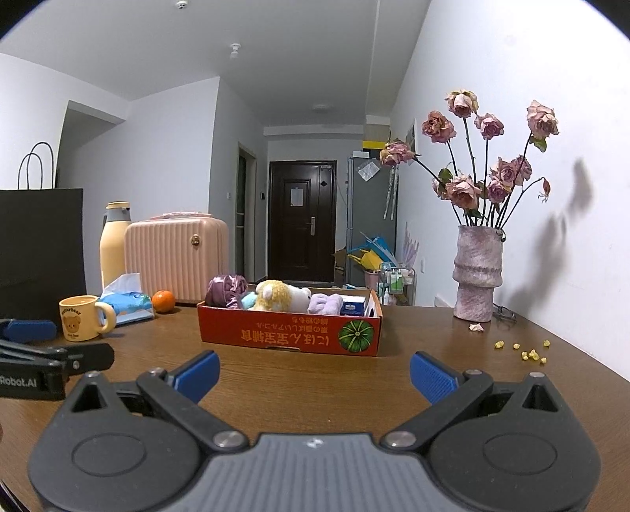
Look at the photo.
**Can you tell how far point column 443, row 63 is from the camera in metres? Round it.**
1.2

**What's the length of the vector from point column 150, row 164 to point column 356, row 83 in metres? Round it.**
2.6

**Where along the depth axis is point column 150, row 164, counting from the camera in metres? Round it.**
2.8

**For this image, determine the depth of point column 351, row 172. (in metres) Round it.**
3.1

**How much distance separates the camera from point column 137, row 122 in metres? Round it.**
2.7

